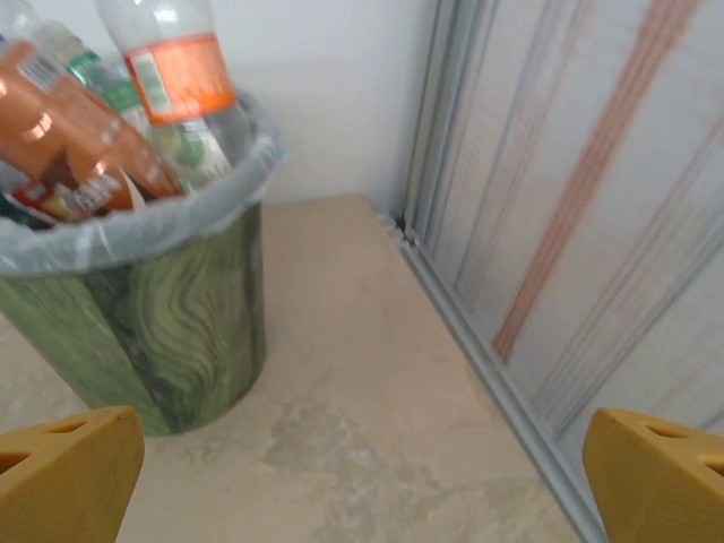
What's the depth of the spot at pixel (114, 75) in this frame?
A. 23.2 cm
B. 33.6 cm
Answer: B
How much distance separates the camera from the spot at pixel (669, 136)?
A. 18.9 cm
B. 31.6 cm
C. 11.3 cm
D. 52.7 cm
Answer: B
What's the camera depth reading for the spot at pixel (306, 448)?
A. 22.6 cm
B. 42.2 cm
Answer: B
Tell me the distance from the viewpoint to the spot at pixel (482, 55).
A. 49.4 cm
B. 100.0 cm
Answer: A
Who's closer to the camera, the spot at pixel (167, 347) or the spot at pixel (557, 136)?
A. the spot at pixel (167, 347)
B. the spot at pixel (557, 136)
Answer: A
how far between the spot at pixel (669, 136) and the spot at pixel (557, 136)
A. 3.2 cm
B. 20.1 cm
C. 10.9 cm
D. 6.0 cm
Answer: C
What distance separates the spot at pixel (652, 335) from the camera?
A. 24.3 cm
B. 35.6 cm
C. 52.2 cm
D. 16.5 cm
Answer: B
